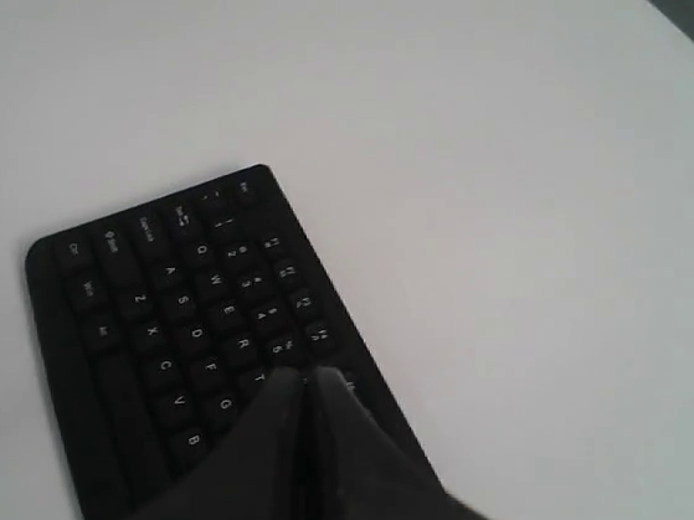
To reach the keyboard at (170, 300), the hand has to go left.
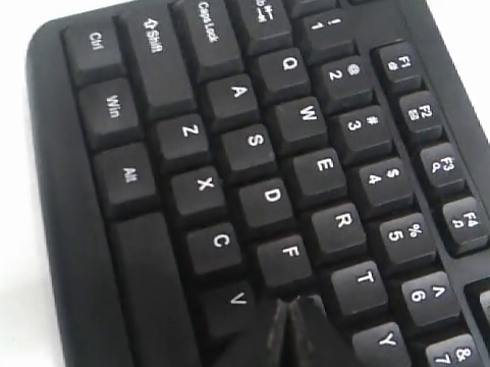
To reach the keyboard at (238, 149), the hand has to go left.
